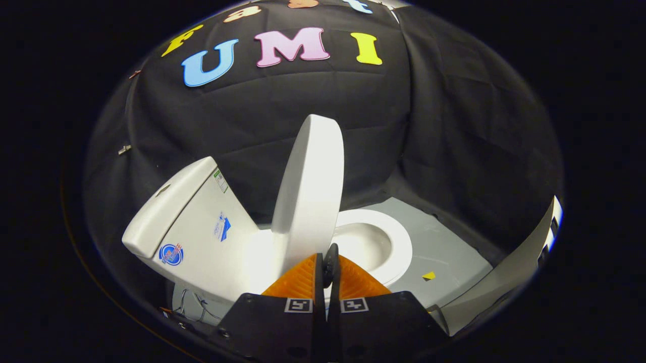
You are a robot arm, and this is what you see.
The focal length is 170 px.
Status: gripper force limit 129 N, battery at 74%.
**Question:** What's the depth to the grey floor panel at column 444, row 242?
**Answer:** about 27.5 inches

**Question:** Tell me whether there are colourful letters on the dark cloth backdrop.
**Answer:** Yes, there are.

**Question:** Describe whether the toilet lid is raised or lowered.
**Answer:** The toilet lid is raised.

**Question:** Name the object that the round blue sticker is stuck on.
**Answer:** The white toilet tank

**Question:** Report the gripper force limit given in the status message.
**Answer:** 129 N

**Question:** Camera-to-cistern at column 189, row 221 range?
**Answer:** about 8.0 inches

